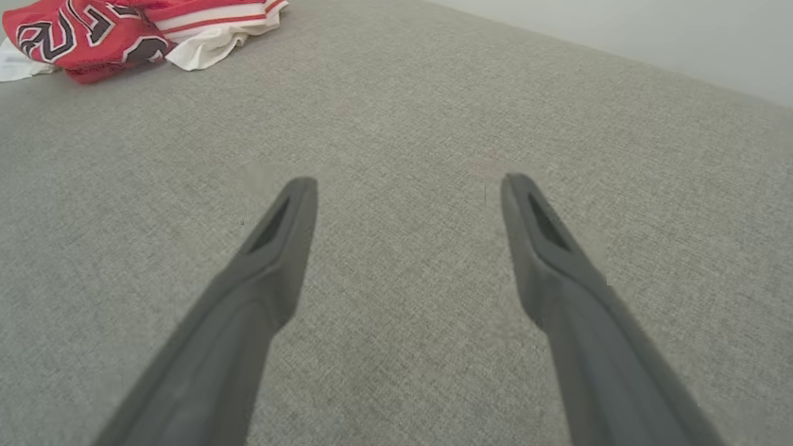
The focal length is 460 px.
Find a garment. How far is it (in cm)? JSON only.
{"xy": [166, 12], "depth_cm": 33.8}
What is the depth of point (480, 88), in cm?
29.6
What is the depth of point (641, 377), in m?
0.063
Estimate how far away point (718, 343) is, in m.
0.161
